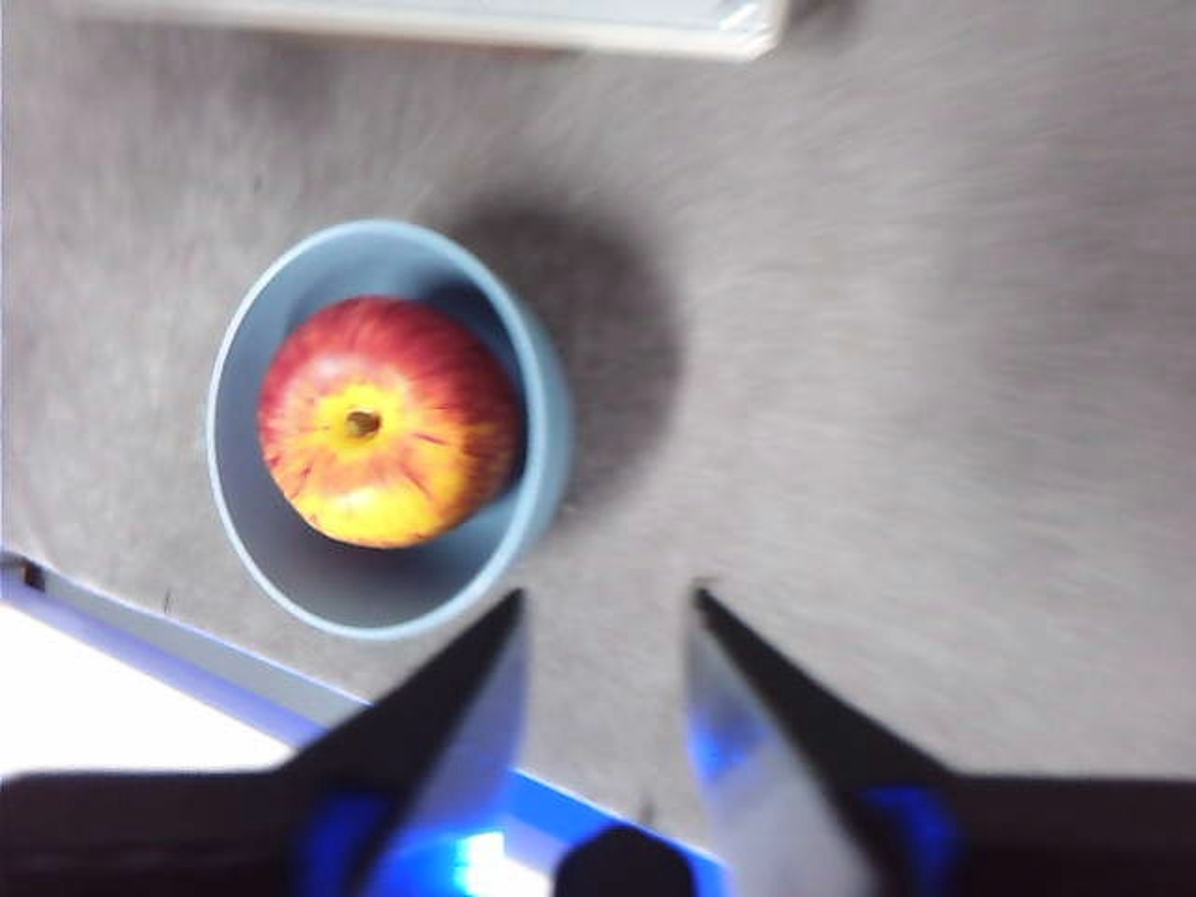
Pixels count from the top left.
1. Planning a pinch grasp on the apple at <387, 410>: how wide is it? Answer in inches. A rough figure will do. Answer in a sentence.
The width of the apple at <387, 410> is 3 in.
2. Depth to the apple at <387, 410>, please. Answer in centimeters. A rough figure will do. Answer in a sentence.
The estimated depth of the apple at <387, 410> from the camera is 24 cm.
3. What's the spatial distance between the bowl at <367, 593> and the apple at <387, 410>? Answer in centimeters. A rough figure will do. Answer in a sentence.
The bowl at <367, 593> and the apple at <387, 410> sit about 7 cm from each other.
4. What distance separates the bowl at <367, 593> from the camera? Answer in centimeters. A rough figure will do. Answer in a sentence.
In this image, the depth of the bowl at <367, 593> is roughly 27 cm.
